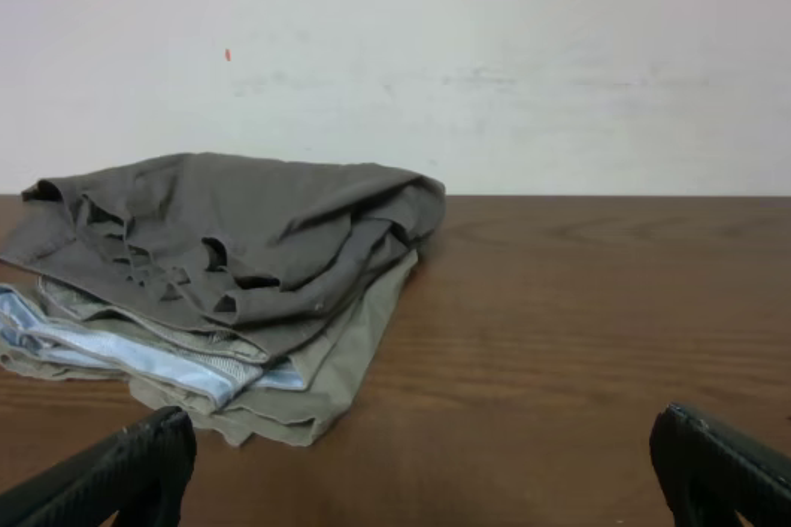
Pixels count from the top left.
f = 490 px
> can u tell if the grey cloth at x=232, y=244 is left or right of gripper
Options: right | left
left
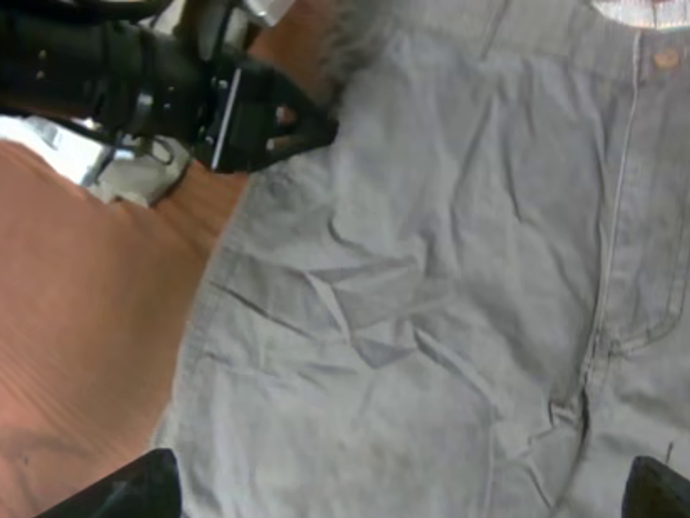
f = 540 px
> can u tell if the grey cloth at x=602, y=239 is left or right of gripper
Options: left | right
right
